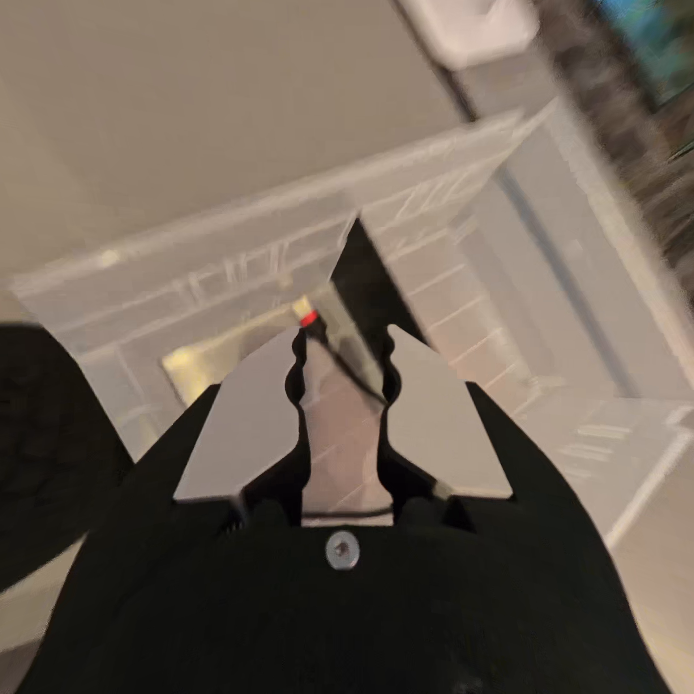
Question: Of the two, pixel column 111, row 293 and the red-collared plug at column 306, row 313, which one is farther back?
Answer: Probably the red-collared plug at column 306, row 313.

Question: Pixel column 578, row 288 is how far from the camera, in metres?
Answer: It's 0.316m away.

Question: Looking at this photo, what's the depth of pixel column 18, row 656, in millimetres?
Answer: I'd say 145mm.

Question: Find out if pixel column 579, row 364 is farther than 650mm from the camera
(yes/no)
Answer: No.

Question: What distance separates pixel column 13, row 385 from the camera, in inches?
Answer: It's about 5.9in away.

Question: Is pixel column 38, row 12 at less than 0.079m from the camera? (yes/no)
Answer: No.

